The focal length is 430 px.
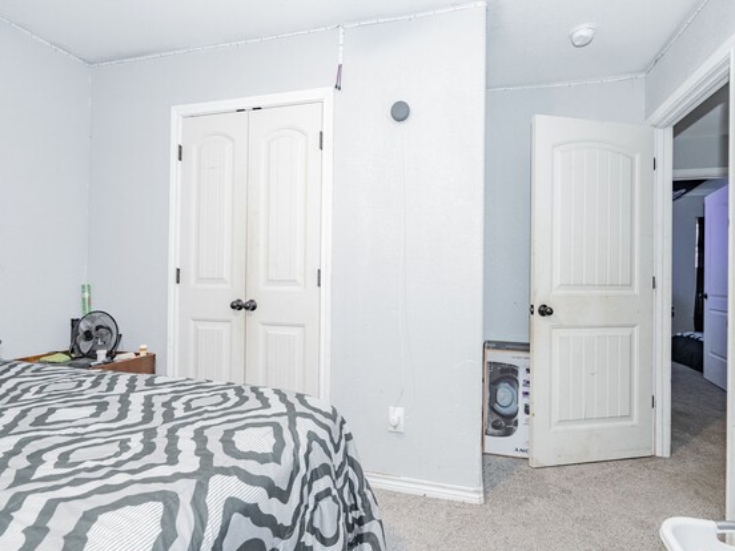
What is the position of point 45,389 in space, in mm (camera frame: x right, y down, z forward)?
(-1063, 377, 1465)

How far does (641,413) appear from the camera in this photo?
104 inches

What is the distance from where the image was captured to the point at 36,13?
2.41 metres

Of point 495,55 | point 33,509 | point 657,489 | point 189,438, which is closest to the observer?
point 33,509

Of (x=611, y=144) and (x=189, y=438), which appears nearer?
(x=189, y=438)

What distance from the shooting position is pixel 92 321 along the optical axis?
260cm

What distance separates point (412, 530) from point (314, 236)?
1540mm

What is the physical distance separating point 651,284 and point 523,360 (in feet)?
3.10

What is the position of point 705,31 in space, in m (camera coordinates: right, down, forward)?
(1.63, -1.18, 2.00)

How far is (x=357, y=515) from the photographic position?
141 cm

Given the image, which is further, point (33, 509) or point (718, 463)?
point (718, 463)

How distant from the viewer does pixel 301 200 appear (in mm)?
2480

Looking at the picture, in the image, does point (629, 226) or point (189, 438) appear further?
point (629, 226)

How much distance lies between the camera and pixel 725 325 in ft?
14.2

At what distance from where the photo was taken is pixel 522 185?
304 cm

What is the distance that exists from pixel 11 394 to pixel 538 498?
2273mm

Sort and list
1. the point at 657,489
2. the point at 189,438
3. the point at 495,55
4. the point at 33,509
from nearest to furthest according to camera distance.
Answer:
the point at 33,509
the point at 189,438
the point at 657,489
the point at 495,55

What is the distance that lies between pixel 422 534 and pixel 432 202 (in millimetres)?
1546

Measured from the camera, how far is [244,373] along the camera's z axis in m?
2.59

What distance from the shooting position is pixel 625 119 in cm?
286

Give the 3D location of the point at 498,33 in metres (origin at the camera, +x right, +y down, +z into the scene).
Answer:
(0.75, -1.38, 2.41)

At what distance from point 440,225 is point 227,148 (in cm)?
140

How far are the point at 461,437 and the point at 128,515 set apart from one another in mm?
1731
